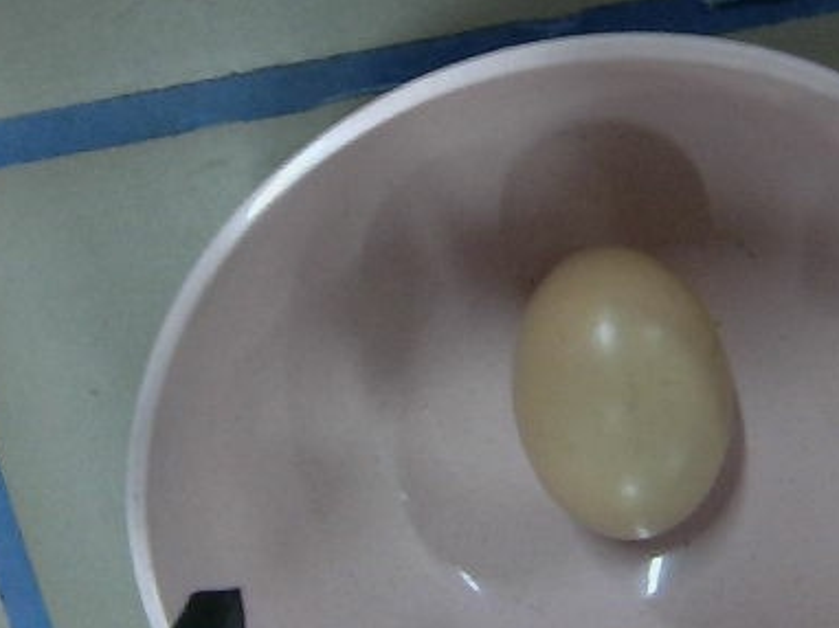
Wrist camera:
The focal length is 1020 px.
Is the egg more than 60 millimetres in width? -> No.
